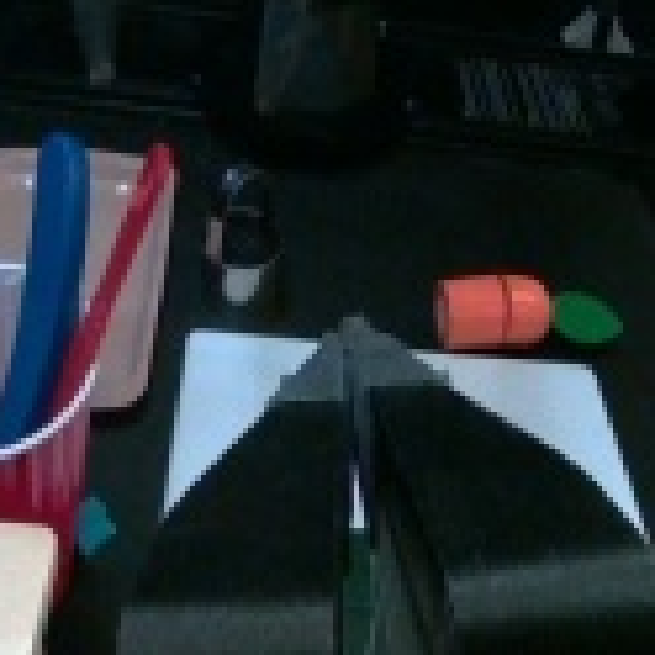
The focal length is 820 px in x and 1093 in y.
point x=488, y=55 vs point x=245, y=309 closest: point x=245, y=309
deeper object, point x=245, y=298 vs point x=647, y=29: point x=647, y=29
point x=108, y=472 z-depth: 43.9 cm
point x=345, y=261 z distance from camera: 58.3 cm
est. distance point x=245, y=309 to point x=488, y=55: 41.7 cm
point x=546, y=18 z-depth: 87.5 cm
